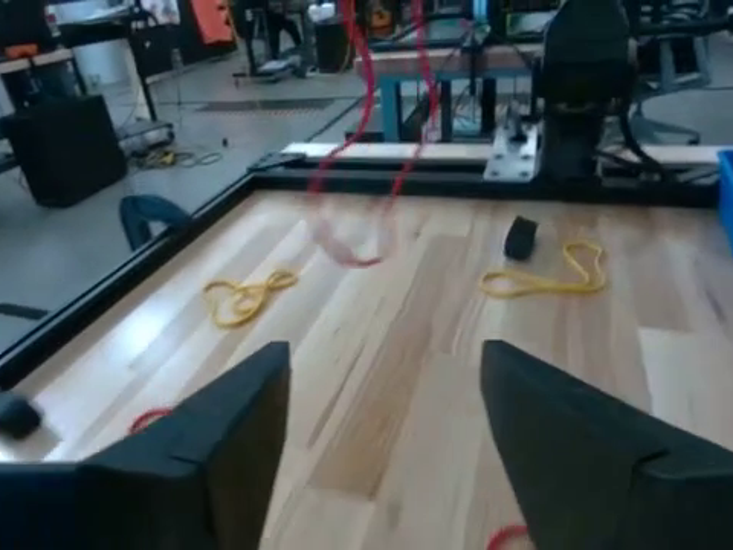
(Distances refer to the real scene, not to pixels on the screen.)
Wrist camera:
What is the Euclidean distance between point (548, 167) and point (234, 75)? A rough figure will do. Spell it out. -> Six hundred two centimetres
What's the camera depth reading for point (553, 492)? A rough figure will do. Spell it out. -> Eight centimetres
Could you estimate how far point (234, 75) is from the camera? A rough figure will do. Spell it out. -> Five hundred eighty-two centimetres
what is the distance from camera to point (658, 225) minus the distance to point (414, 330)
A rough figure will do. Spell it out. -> Ten centimetres
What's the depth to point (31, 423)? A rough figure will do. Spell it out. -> Thirty centimetres
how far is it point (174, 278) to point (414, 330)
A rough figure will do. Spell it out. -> Twenty-three centimetres
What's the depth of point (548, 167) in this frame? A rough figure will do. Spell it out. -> Fifty-one centimetres
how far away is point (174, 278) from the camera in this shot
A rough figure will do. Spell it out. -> Forty-five centimetres
